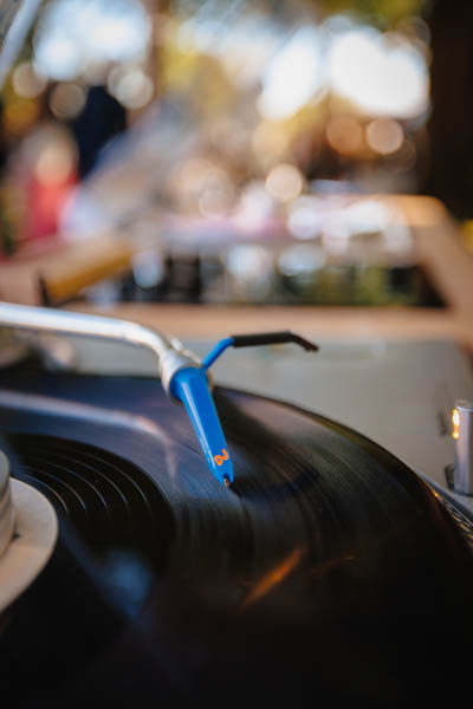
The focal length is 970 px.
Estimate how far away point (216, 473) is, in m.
0.396
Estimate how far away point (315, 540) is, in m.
0.355
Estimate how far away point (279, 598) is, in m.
0.326
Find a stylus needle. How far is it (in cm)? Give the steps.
Position in the image: (203, 420)
Edge pixels: (185, 368), (228, 483)
Apparent size = sqrt((228 - 185)**2 + (483 - 368)**2) = 123 px
Physical size ~ 5.2 cm
Distance = focal length * physical size / apparent size = 970 * 5.2 / 123 = 41.0 cm
